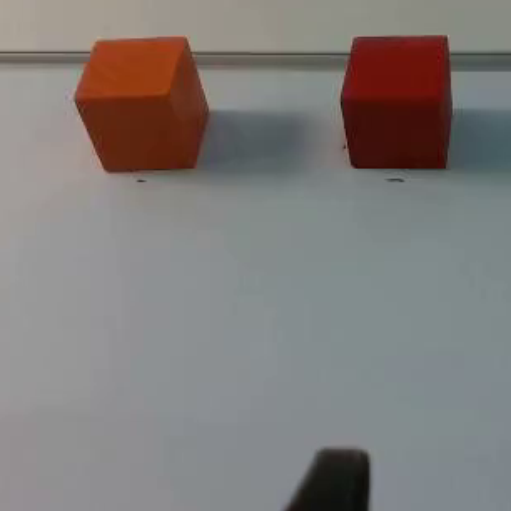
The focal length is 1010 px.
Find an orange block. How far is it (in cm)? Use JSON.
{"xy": [141, 104], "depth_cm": 50.8}
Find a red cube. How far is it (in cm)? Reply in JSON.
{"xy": [398, 79], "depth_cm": 49.8}
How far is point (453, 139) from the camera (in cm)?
54.2
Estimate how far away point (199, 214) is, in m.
0.523
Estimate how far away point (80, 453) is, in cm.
43.6
